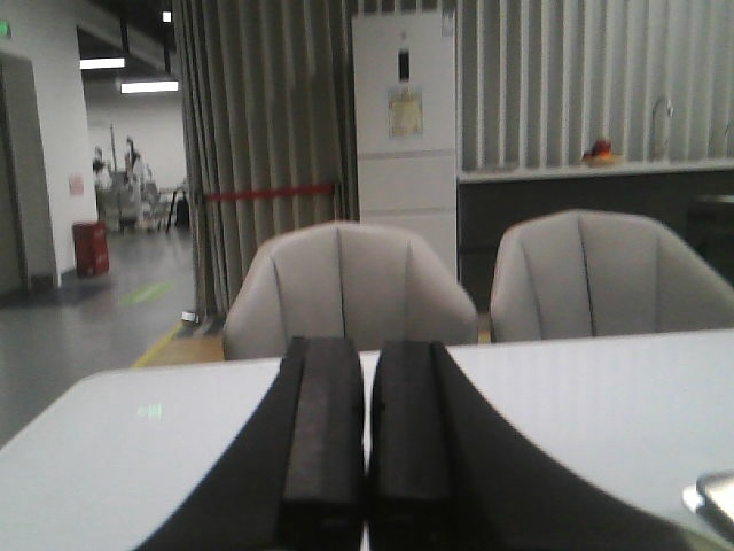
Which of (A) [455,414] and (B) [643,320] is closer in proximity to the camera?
(A) [455,414]

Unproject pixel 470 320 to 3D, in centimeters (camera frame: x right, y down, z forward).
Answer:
(19.6, 13.5, 107.4)

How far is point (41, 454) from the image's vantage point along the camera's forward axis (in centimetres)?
61.3

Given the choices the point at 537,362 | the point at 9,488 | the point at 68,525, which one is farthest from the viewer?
the point at 537,362

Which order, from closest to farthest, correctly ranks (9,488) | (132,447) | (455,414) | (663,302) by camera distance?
1. (455,414)
2. (9,488)
3. (132,447)
4. (663,302)

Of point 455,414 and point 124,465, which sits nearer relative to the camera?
point 455,414

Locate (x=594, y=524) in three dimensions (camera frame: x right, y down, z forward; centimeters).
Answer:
(2.6, 3.1, 6.4)

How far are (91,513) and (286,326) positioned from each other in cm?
62.5

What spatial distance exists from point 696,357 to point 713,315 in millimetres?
351

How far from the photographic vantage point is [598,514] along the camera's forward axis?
66 mm

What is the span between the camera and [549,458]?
0.077 metres

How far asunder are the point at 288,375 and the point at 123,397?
731mm

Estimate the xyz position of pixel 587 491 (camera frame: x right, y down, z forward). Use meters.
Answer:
(0.027, 0.030, 0.070)

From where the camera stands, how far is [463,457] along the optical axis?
0.077 meters

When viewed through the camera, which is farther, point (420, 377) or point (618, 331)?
point (618, 331)

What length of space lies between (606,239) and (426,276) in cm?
41.0

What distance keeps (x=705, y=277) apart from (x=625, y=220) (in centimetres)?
19.6

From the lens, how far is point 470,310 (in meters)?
1.080

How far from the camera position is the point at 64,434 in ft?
2.143

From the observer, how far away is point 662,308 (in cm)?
115.3

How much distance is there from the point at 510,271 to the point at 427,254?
17.4 cm

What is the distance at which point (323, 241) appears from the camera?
1182mm

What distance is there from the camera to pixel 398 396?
0.098 m
